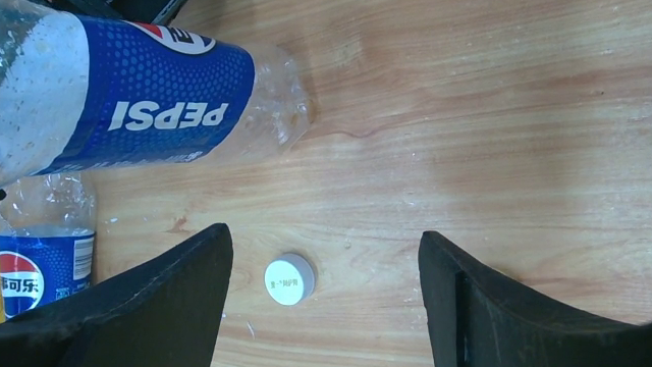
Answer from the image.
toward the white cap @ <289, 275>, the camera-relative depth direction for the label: farther
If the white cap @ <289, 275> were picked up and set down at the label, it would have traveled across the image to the left.
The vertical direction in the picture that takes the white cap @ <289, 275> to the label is up.
